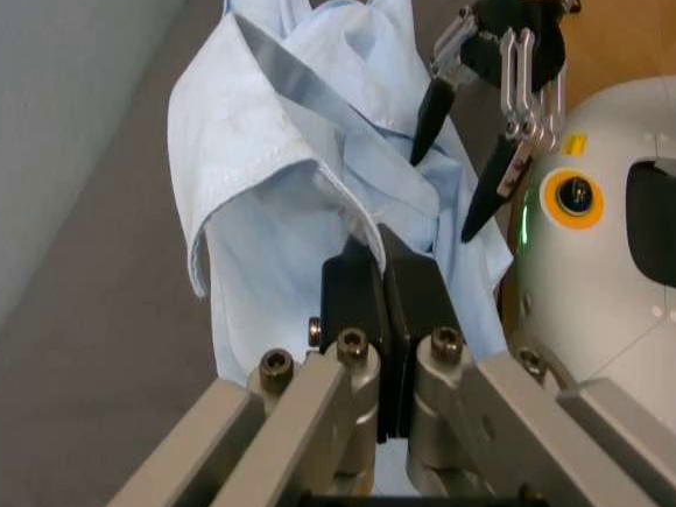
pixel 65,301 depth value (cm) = 44.2
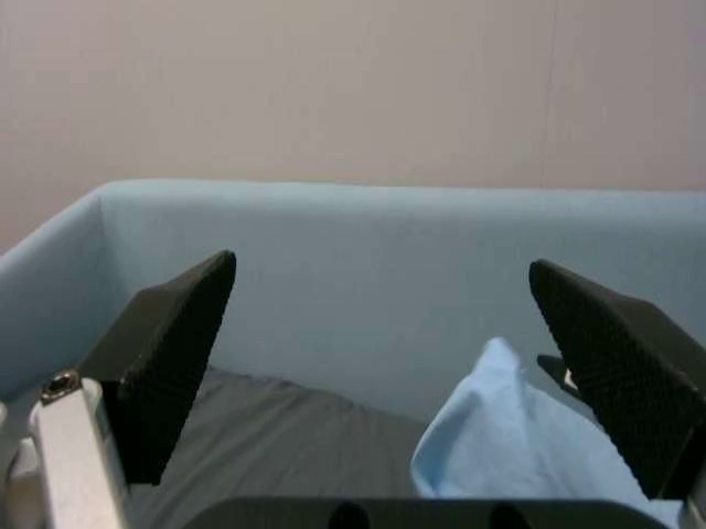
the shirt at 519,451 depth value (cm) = 36.0
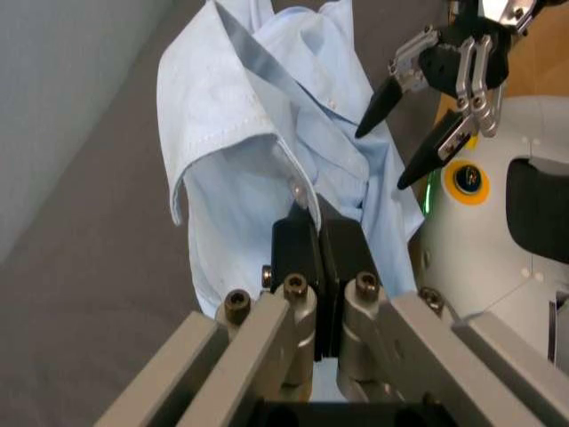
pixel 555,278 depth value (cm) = 50.3
